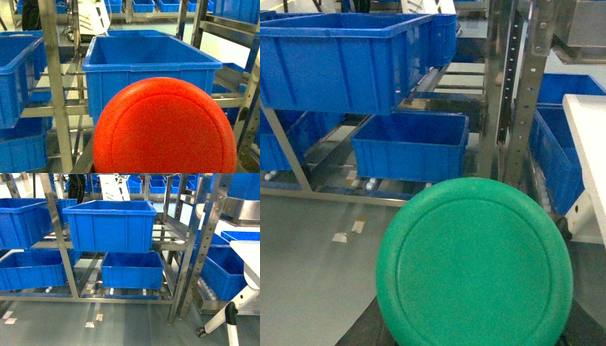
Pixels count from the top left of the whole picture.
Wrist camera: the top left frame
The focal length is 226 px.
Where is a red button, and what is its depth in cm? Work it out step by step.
Position in the image: (166, 139)
Endpoints: (93, 138), (234, 138)
Span in pixels = 234 − 93 = 141 px
Real span ≈ 4.2 cm
Distance from the camera = focal length × real span ÷ span in pixels = 226 × 4.2 ÷ 141 = 6.7 cm
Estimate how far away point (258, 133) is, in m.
1.05
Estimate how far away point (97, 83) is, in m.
0.56
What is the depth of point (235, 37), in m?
1.06
